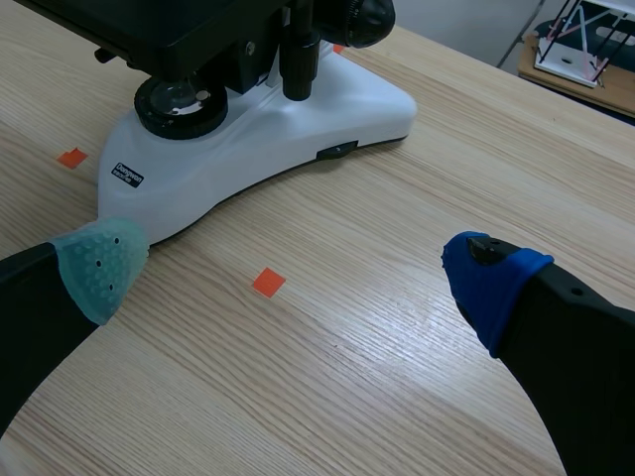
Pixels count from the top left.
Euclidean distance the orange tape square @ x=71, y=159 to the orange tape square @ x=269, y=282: 21.5 centimetres
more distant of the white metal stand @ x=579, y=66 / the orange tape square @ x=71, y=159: the white metal stand
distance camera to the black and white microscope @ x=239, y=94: 30.6 centimetres
